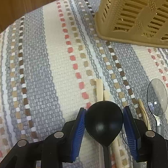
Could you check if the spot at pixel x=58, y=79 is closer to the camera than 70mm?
Nope.

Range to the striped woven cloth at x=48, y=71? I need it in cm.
Around 15.0cm.

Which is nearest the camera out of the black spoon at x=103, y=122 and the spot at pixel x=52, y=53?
The black spoon at x=103, y=122.

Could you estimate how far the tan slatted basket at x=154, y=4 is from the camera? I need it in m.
Around 0.107m.

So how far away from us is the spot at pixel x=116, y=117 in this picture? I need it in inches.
Around 4.1in.

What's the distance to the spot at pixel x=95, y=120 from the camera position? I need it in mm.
Around 105mm.

